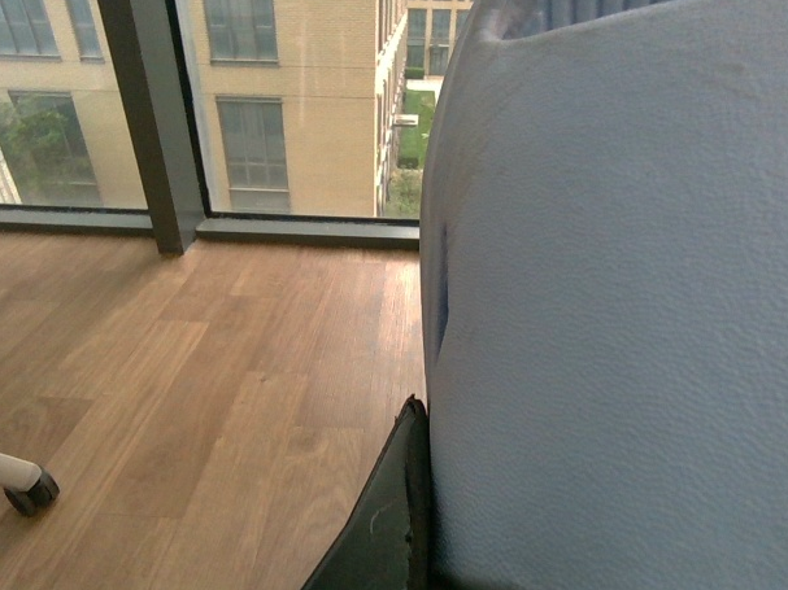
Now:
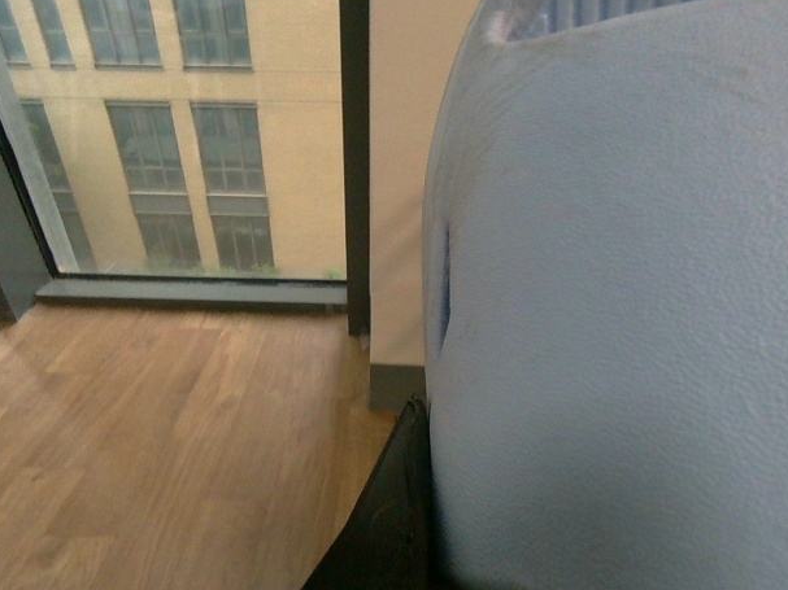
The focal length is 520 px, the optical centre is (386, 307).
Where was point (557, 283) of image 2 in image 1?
moved
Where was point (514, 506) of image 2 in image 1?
moved
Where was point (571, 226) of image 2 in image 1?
moved
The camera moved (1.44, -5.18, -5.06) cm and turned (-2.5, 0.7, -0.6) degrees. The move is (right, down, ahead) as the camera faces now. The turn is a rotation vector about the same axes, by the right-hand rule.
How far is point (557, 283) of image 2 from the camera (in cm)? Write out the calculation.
Match in image 1: it moved, so can't triangulate
Depth by eye: about 6.4 cm
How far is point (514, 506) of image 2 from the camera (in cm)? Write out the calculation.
Match in image 1: it moved, so can't triangulate
Depth by eye: about 6.5 cm
